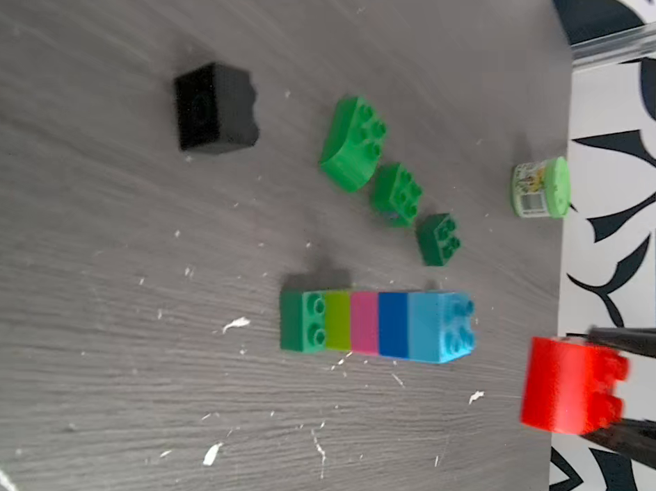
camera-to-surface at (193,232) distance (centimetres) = 23.3
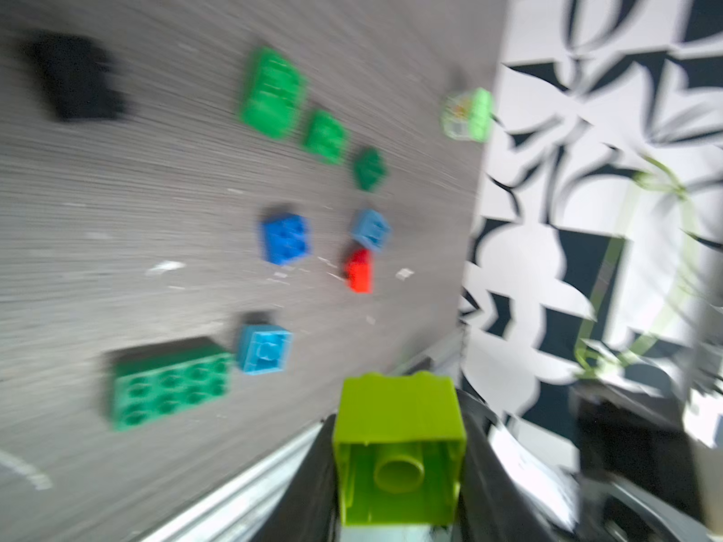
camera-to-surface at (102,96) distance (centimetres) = 14.7
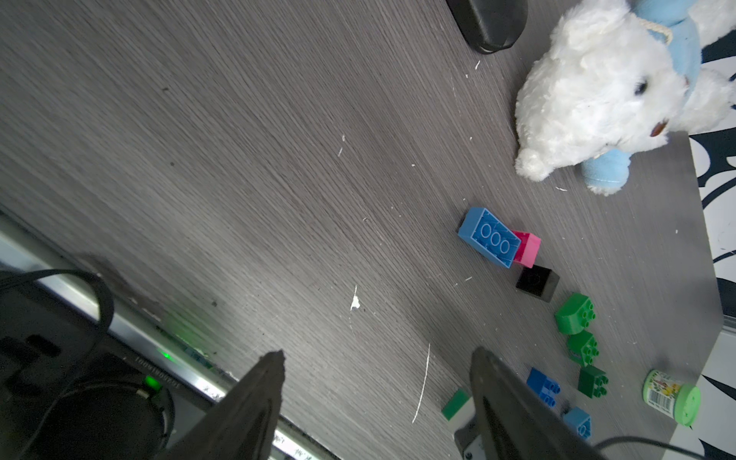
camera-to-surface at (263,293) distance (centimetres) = 19.5
